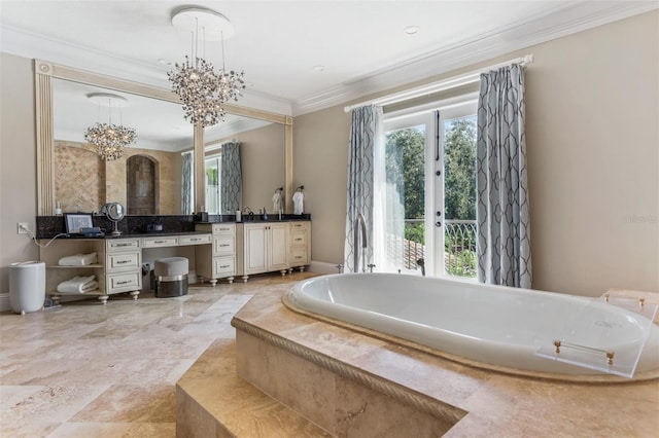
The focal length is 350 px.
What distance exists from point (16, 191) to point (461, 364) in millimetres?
4281

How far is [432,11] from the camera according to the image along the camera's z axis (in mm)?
3029

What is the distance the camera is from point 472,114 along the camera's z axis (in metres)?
3.66

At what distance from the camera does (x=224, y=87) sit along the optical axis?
3408 mm

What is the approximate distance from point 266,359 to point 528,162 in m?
2.91

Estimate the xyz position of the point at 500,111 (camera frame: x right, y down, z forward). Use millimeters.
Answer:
(1598, -1003, 3242)

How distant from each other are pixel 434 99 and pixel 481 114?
2.33 ft

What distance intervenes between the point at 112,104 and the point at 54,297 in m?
2.21

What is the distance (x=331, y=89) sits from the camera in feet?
16.3

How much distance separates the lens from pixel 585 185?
2.89m

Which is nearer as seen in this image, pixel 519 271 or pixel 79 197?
pixel 519 271

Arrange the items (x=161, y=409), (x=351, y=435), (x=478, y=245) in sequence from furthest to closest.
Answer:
1. (x=478, y=245)
2. (x=161, y=409)
3. (x=351, y=435)

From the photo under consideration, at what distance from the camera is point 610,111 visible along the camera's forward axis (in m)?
2.76

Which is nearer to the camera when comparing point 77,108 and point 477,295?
point 477,295

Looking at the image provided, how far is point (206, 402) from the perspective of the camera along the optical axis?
1.44m

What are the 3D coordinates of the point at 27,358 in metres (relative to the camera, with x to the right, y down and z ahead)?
(-2.00, 0.92, 2.30)

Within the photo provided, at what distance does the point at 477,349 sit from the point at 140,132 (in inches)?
175

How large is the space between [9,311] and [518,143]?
199 inches

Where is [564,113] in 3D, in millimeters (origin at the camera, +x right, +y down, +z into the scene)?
(2026, -909, 2996)

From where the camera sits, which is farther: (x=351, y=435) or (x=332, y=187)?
(x=332, y=187)

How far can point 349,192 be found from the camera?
15.3ft

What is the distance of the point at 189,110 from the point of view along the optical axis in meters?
3.50

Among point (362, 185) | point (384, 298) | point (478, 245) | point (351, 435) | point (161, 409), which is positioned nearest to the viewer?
point (351, 435)
